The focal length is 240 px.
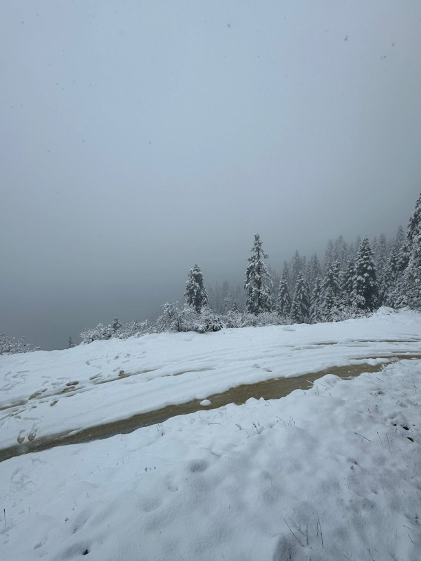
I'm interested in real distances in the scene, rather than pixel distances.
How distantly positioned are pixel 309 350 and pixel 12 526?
799 cm

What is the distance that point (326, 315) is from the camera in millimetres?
27638

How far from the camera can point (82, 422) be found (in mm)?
5307

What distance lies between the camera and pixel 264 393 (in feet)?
18.7

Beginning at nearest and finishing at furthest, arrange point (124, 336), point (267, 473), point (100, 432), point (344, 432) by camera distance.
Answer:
point (267, 473) → point (344, 432) → point (100, 432) → point (124, 336)

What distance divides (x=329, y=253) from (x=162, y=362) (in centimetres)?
6218

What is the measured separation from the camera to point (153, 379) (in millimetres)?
7039

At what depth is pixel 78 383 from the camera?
23.8 ft

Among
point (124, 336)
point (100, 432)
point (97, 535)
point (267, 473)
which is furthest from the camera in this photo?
point (124, 336)

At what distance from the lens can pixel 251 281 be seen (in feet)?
83.1

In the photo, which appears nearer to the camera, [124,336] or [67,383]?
[67,383]

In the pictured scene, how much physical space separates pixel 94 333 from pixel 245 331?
939cm

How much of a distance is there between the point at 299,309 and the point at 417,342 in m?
27.3

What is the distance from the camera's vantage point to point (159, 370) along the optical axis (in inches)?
303

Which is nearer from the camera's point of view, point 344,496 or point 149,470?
point 344,496

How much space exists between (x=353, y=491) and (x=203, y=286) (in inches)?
1002

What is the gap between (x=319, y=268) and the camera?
49.4 meters

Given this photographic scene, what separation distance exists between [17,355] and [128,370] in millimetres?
5816

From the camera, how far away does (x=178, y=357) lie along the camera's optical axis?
869 centimetres

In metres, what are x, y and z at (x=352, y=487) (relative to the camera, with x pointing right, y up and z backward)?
(1.80, -2.59, -2.90)

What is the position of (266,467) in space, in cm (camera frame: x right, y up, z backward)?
(79, -257, -324)

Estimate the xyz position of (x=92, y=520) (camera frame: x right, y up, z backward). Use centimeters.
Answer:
(-128, -265, -269)

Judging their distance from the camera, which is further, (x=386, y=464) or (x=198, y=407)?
(x=198, y=407)
